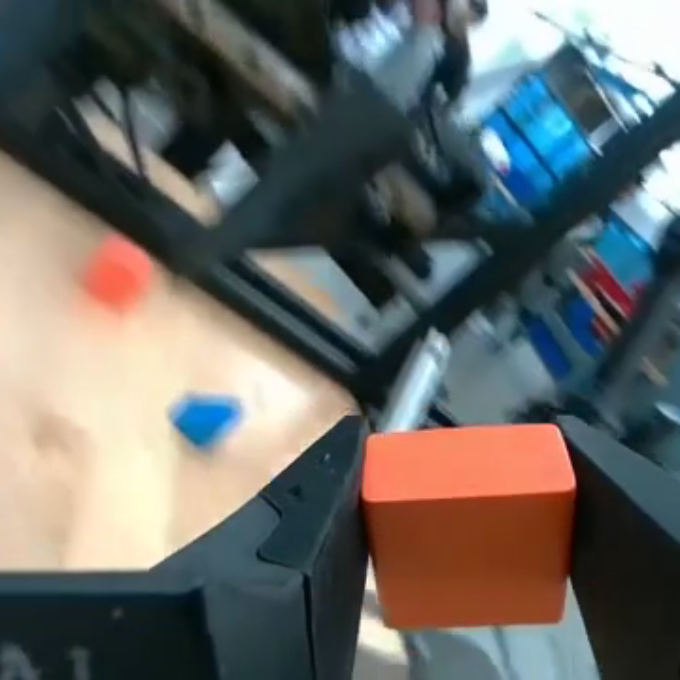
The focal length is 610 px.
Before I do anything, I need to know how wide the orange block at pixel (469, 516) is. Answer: 3.0 cm
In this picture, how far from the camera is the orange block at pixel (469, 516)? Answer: 8.4 cm
